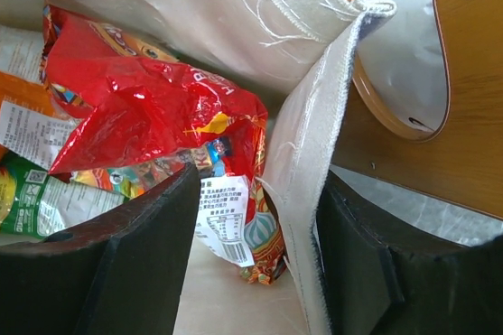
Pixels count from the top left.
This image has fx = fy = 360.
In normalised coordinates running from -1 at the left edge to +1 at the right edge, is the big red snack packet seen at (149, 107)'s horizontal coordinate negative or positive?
negative
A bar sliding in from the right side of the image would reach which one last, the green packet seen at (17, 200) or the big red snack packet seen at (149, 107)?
the green packet
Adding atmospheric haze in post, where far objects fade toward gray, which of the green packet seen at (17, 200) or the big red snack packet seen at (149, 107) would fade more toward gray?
the green packet
